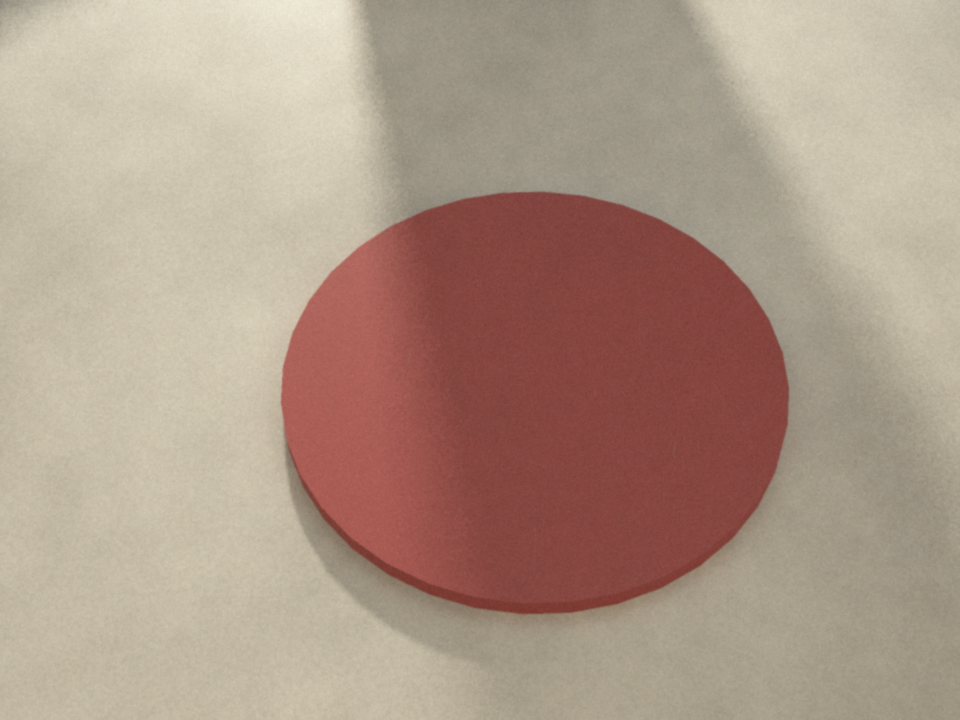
Which one is closer to the lens, the point at (323, 32) or the coaster seen at (534, 402), in this image?
1. the coaster seen at (534, 402)
2. the point at (323, 32)
-> 1
Which of these two is further from the camera: the point at (421, 428), the point at (736, 5)?
1. the point at (736, 5)
2. the point at (421, 428)
-> 1
How far is the point at (736, 5) away from the coaster seen at (534, 402)?
1. 18 centimeters
2. 13 centimeters
-> 2
70 centimeters — is the point at (444, 458) closer than that to the camera?
1. Yes
2. No
-> 1
